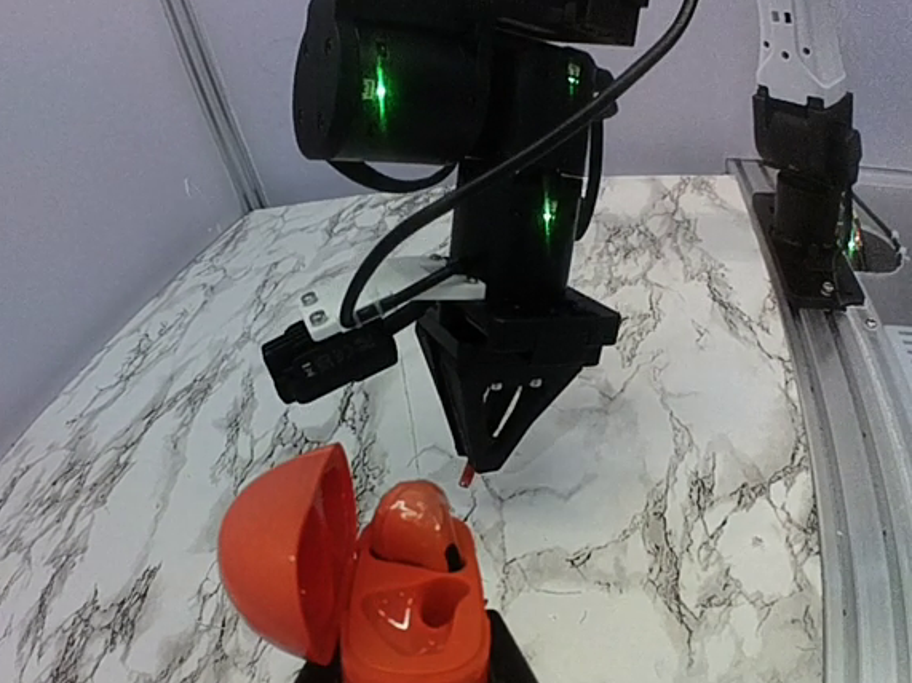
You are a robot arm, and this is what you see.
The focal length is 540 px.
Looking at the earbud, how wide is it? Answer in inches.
0.5
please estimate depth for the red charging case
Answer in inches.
2.6
